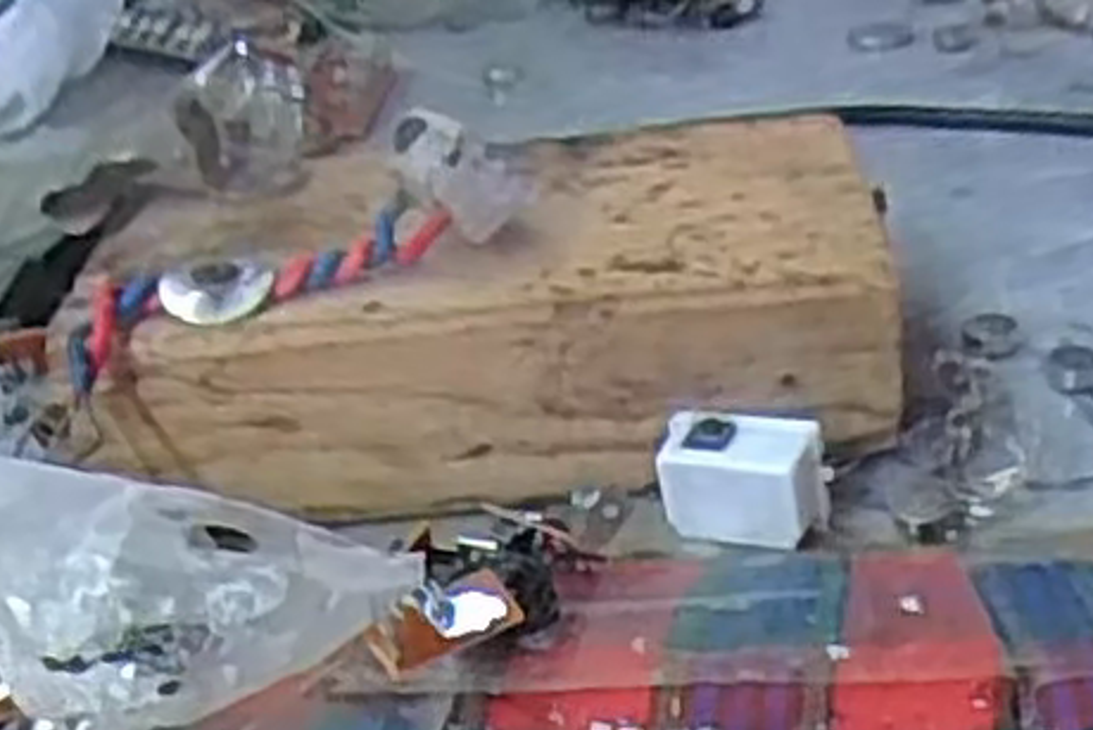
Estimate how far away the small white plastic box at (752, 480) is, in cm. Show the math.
Edge pixels: (654, 475), (827, 475)
True size ≈ 2.9 cm
Apparent size = 827 - 654 = 173 px
Focal length ≈ 1650 px
Distance from the camera = focal length × true size / apparent size = 1650 × 2.9 / 173 = 27.7 cm
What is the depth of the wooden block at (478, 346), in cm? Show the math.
Edge pixels: (51, 362), (900, 288)
True size ≈ 15.9 cm
Apparent size = √((900 - 51)² + (362 - 288)²) = 852 px
Distance from the camera = focal length × true size / apparent size = 1650 × 15.9 / 852 = 30.8 cm
